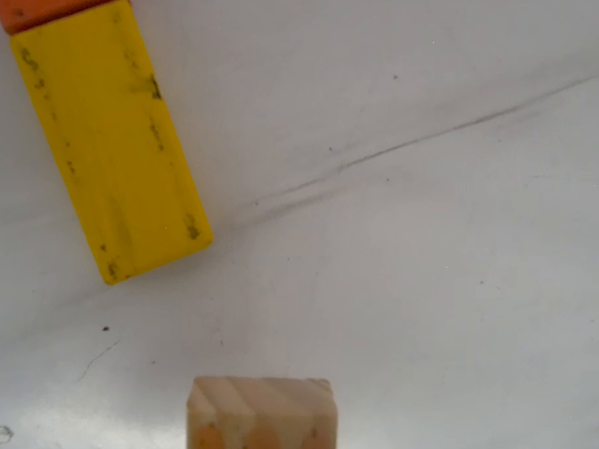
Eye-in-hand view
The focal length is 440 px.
Hey, how wide's the yellow block near (83, 60) in centimeters? Round it. 3cm
